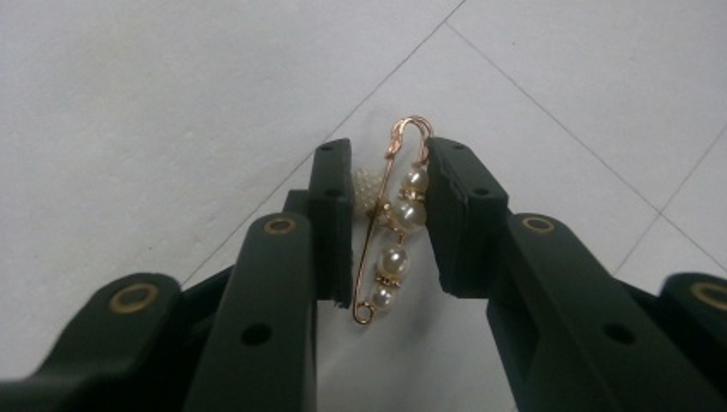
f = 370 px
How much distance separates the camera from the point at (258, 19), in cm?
About 11.6 centimetres.
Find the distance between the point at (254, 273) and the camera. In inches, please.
Its depth is about 2.5 inches.
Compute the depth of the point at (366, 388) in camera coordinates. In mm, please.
About 105 millimetres from the camera.
